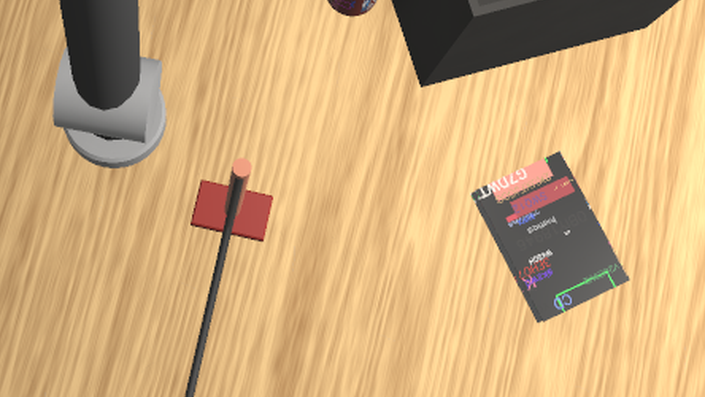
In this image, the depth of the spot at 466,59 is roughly 1121 mm.
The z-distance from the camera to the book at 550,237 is 1149 mm.
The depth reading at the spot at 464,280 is 1140 mm.
